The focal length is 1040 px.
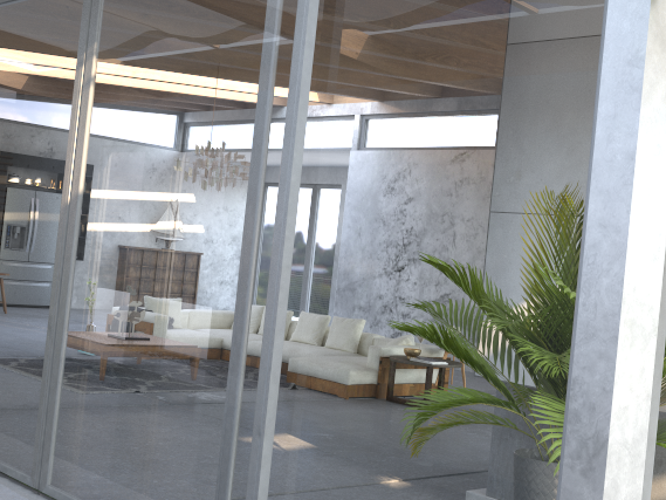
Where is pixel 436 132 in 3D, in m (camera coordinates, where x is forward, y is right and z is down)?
(3.69, 0.37, -0.42)

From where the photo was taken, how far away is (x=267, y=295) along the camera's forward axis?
4.20 metres

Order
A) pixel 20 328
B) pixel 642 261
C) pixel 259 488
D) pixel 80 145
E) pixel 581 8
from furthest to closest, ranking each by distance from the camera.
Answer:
pixel 20 328 → pixel 80 145 → pixel 259 488 → pixel 581 8 → pixel 642 261

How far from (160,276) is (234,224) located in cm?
59

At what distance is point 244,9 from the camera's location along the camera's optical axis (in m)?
4.50

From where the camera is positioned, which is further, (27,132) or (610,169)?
(27,132)

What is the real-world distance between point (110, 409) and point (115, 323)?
0.41 m

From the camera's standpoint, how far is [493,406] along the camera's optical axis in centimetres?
339

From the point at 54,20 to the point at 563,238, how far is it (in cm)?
369

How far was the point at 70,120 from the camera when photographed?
561 cm

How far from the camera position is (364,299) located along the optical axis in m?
3.90

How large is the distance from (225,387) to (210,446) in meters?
0.27

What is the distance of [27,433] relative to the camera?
569 cm

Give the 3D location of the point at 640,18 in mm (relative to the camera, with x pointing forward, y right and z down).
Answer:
(2958, 897, -676)

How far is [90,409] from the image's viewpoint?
521 centimetres

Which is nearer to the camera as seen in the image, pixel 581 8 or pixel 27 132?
pixel 581 8

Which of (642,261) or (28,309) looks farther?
(28,309)

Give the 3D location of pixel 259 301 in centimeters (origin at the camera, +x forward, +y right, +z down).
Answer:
(425, -30, 21)

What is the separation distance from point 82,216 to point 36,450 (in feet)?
4.11

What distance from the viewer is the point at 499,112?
3.47 meters

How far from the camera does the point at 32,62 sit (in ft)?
19.8

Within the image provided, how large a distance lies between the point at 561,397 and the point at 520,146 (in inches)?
32.7

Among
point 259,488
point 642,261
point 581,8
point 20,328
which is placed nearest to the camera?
point 642,261
